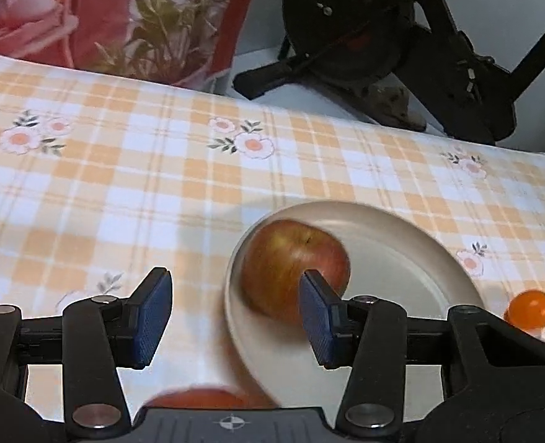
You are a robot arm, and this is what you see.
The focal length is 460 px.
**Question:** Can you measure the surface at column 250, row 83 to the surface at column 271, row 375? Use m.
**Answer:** 1.280

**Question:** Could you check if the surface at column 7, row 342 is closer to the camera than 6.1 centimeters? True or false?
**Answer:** False.

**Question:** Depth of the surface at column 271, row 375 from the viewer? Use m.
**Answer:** 0.263

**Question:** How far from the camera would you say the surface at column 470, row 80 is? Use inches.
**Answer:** 43.6

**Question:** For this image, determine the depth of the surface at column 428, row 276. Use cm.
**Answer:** 35.7

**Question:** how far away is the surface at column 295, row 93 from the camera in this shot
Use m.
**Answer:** 1.493

